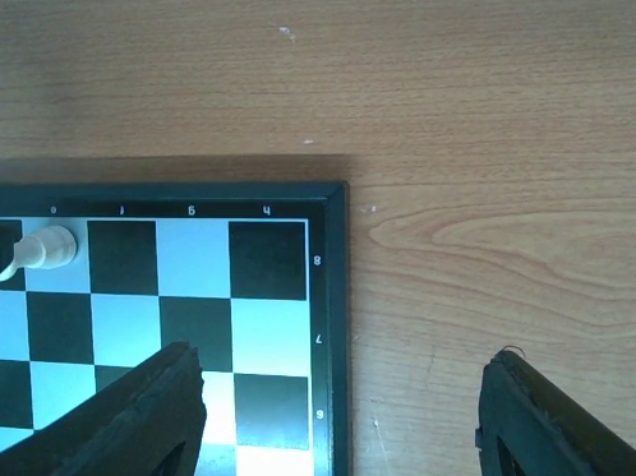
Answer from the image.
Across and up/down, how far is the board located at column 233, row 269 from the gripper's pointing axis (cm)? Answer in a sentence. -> To line the gripper up with the board located at column 233, row 269 in its own frame, it should move 4.6 centimetres to the left and 4.2 centimetres down.
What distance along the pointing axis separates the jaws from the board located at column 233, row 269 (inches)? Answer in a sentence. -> In the gripper's forward direction, the gap from the tips to the board located at column 233, row 269 measures 3.8 inches.
